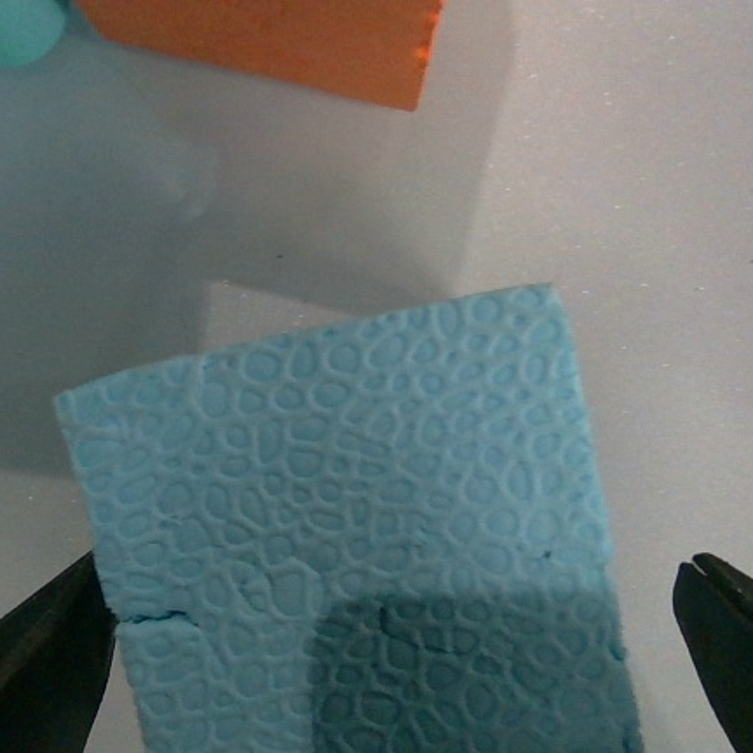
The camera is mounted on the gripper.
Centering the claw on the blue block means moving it 0.8 centimeters left and 1.8 centimeters up.
